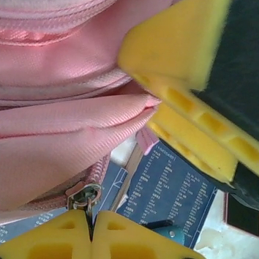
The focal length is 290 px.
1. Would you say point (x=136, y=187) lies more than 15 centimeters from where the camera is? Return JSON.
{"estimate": true}
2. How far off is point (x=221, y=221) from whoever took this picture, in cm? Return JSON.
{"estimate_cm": 39.0}
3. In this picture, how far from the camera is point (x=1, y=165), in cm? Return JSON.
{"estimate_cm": 8.4}
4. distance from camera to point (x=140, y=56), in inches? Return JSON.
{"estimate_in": 3.6}
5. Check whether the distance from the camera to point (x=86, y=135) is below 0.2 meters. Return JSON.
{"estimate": true}
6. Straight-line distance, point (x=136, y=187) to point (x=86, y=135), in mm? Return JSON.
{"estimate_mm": 213}
